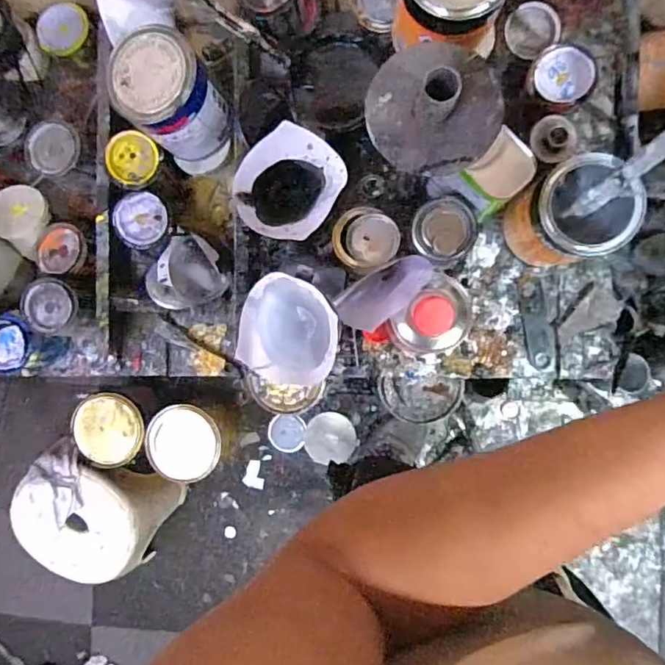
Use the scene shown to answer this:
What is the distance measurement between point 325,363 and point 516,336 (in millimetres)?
297

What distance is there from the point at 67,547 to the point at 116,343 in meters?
0.627

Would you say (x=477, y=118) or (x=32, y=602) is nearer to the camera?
(x=477, y=118)

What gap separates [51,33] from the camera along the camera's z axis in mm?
710

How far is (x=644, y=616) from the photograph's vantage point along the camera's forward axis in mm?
1260

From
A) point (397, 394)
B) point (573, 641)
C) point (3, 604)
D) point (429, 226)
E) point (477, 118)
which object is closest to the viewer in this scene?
point (573, 641)

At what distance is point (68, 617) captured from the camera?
133.4cm

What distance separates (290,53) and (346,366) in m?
0.417

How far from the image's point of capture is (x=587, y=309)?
0.733m

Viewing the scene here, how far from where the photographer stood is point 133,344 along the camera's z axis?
757 mm

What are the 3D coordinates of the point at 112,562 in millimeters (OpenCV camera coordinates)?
(-459, 481, 1100)

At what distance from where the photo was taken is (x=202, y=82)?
57.1 centimetres

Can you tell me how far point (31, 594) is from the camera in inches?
51.07

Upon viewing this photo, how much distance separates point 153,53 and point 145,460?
2.780 ft

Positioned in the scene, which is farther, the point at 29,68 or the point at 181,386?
the point at 181,386

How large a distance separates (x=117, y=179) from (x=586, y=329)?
0.633 metres

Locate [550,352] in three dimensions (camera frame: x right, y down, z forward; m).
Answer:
(0.287, 0.026, 0.749)

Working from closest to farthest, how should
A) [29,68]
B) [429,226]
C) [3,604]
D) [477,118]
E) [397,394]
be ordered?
[477,118]
[429,226]
[29,68]
[397,394]
[3,604]

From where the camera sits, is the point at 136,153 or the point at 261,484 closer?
the point at 136,153

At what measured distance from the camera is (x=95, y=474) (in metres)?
1.109

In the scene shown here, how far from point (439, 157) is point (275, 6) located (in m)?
0.326

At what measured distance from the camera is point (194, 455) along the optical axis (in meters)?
1.143

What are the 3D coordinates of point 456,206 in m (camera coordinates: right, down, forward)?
(0.138, -0.140, 0.621)
